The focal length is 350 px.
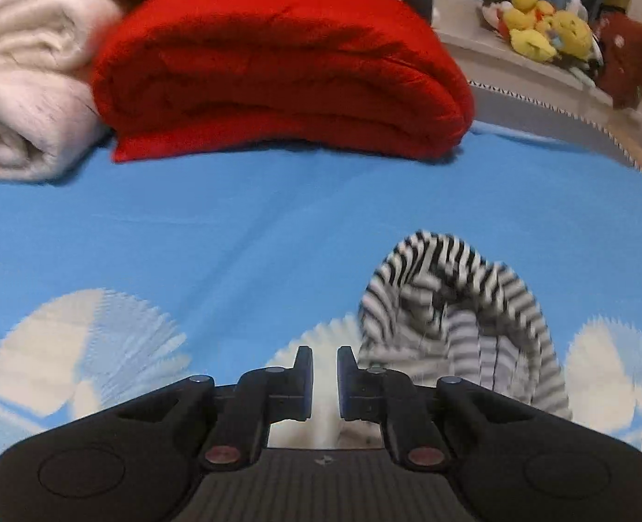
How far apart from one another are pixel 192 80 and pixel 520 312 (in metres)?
0.47

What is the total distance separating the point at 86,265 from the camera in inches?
13.58

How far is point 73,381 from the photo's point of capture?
10.00 inches

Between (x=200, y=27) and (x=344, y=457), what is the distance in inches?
17.23

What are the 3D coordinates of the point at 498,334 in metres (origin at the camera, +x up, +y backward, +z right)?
(-0.072, -0.306, 0.177)

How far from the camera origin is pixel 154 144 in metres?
0.46

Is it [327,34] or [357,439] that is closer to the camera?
[357,439]

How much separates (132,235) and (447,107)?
17.73 inches

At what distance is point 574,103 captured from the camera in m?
0.83

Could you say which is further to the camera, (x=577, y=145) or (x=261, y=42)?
(x=577, y=145)

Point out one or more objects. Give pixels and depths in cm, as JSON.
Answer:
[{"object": "black-and-white striped hood", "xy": [457, 312], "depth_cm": 31.4}, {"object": "folded red blanket", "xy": [280, 67], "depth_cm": 37.5}]

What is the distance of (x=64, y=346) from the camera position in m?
0.28

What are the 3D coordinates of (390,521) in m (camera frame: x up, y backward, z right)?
(-0.041, -0.042, 0.011)

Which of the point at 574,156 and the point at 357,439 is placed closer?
the point at 357,439

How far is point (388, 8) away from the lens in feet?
1.33

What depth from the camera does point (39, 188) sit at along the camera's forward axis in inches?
16.68

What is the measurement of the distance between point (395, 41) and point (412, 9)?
9.07 inches

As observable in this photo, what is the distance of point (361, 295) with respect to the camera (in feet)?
1.17
